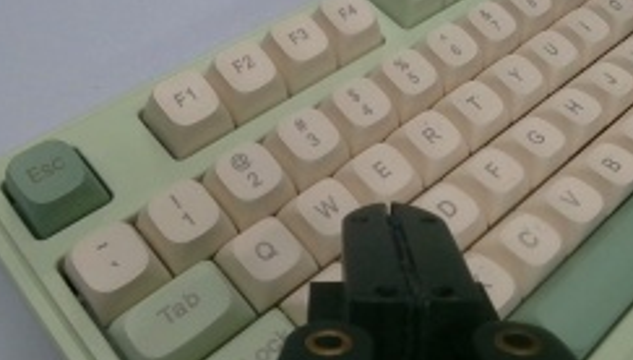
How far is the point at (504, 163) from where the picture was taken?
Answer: That's 151mm.
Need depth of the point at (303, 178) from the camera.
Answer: 145mm from the camera.
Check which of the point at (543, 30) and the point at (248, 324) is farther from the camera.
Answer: It's the point at (543, 30).
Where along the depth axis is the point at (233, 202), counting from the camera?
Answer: 137mm, roughly.
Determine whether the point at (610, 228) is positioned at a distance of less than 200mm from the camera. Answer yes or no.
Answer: yes
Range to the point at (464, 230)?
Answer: Around 139mm.
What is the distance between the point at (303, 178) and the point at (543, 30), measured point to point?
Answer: About 103mm.
